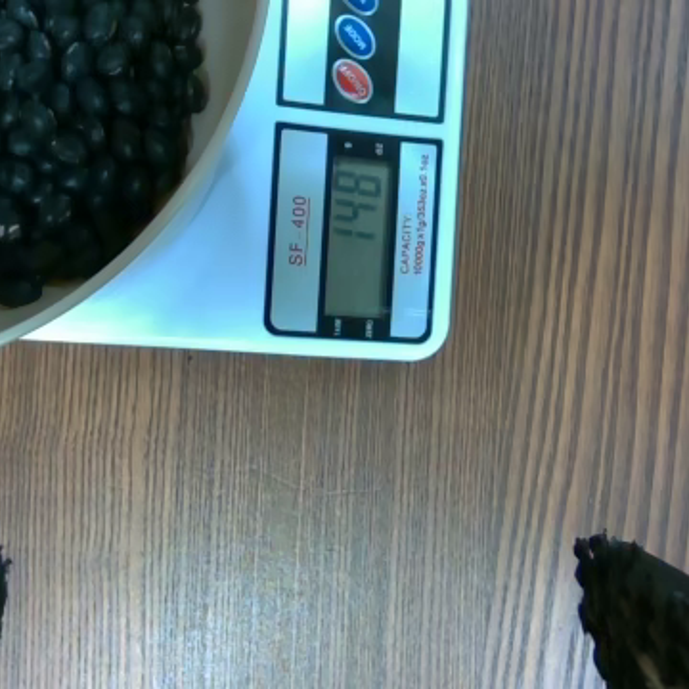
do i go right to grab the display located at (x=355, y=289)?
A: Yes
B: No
A
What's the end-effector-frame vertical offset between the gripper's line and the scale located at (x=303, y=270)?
up 0.6 centimetres
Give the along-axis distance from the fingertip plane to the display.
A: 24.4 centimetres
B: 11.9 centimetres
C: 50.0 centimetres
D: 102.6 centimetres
B
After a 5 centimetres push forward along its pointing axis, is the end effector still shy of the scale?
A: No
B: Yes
B
